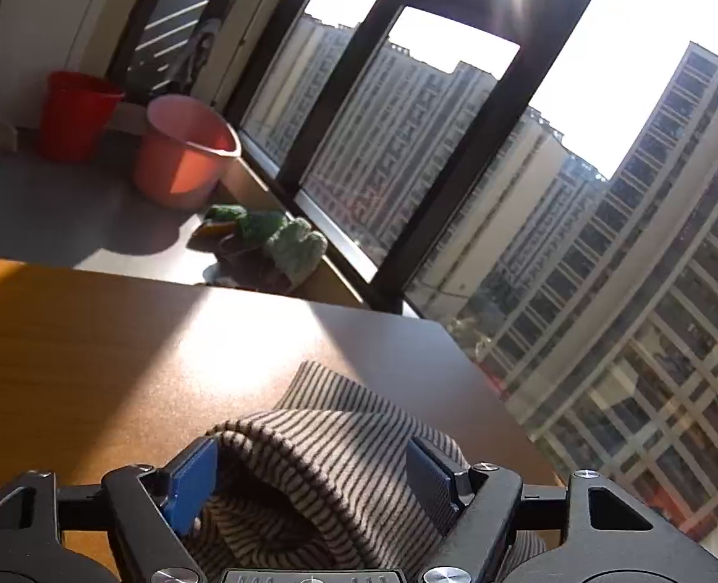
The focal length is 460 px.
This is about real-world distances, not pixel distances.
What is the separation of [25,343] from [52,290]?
0.202ft

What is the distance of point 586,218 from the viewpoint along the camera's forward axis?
41.18 inches

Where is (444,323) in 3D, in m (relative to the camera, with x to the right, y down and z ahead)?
(0.247, 0.090, 1.311)

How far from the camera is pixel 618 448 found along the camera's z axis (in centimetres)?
93.9

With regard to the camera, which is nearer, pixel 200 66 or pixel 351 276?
pixel 351 276

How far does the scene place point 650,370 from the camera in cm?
91.0

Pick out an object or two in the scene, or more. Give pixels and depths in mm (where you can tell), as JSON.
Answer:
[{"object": "pink bucket", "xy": [185, 150], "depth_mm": 1534}, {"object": "red bucket", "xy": [76, 113], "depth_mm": 1416}, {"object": "garment", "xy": [327, 456]}]

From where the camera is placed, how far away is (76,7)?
137.2cm

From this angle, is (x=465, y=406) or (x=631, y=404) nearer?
(x=465, y=406)

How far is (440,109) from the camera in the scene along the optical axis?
136.1 centimetres

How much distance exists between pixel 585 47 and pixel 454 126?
482 millimetres

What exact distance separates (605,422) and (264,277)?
3.723 ft

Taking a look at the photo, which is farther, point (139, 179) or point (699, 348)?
point (139, 179)

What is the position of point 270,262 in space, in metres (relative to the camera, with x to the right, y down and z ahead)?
(-0.298, -0.099, 1.540)

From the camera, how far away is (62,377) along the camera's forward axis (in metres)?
0.24

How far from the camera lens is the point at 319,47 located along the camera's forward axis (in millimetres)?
1809

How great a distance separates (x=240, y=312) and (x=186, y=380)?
0.11 metres

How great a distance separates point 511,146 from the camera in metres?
1.19
